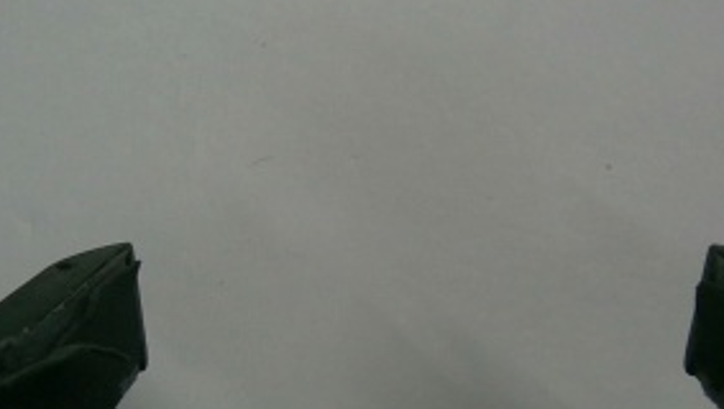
**I need the actual distance from the spot at pixel (111, 159) to the spot at pixel (213, 93), not the on-screen one. Give it in cm. Answer in a sentence.**
Taking depth into account, the spot at pixel (111, 159) and the spot at pixel (213, 93) are 3.7 centimetres apart.

**Give me the depth of the spot at pixel (111, 159). Give it in cm. Answer in a sentence.**
The spot at pixel (111, 159) has a depth from the camera of 16.4 centimetres.

**The spot at pixel (162, 384) or the spot at pixel (446, 95): which one is nearer the camera? Answer in a sentence.**
Looking at the spot at pixel (162, 384) and the spot at pixel (446, 95), what sits nearer the lens is the spot at pixel (162, 384).

**how far is the spot at pixel (359, 144) from the spot at pixel (500, 169) in real life
Give it in cm. Answer in a sentence.**
The actual distance between the spot at pixel (500, 169) and the spot at pixel (359, 144) is close to 4.2 centimetres.

**Less than 30 centimetres from the camera: is that where the spot at pixel (213, 93) is? Write 1 for yes and 0 for no.**
1

